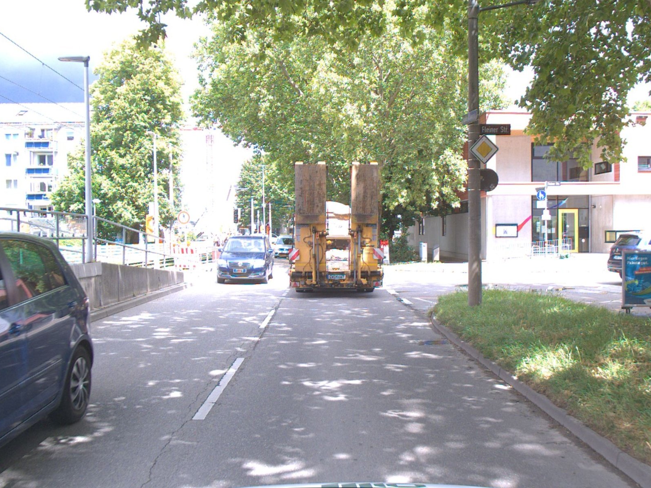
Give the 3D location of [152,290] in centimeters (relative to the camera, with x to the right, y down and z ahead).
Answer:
(-459, 117, 1752)

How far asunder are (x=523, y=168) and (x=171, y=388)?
35.6 m

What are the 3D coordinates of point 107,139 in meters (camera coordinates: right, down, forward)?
(-18.62, -8.50, 56.44)

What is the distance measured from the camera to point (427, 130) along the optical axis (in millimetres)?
32541

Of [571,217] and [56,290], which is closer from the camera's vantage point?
[56,290]

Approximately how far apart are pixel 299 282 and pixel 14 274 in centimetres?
1249

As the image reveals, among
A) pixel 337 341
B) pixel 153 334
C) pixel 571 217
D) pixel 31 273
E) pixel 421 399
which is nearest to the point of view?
pixel 31 273

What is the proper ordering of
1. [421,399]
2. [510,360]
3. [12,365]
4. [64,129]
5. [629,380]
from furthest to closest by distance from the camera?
1. [64,129]
2. [510,360]
3. [421,399]
4. [629,380]
5. [12,365]

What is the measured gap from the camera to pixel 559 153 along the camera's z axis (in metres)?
14.7

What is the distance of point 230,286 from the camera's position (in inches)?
854

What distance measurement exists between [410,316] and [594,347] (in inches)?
252

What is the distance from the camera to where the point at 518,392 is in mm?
6724

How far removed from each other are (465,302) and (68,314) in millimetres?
8922

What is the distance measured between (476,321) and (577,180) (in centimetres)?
3355

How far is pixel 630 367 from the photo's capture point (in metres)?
6.13

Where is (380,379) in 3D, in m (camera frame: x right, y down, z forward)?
(0.62, 1.45, 7.41)

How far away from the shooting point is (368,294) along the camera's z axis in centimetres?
1885

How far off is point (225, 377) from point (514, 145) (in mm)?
34832

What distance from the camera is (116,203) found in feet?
179

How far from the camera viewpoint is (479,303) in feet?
39.8

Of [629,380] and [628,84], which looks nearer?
[629,380]

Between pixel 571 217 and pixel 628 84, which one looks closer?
pixel 628 84

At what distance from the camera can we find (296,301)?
16.8 m
